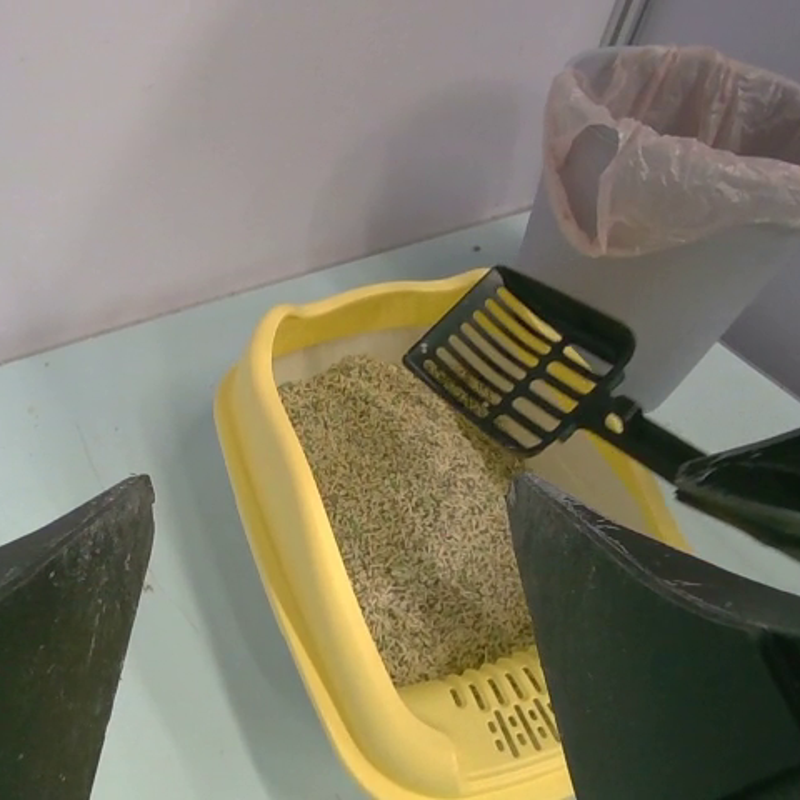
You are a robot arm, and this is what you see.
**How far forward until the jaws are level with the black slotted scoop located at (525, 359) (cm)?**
18.1

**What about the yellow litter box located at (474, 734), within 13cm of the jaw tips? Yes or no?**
no

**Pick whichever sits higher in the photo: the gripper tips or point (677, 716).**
the gripper tips

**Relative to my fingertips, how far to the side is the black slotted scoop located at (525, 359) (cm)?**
11.3 right

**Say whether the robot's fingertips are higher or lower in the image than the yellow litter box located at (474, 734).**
higher

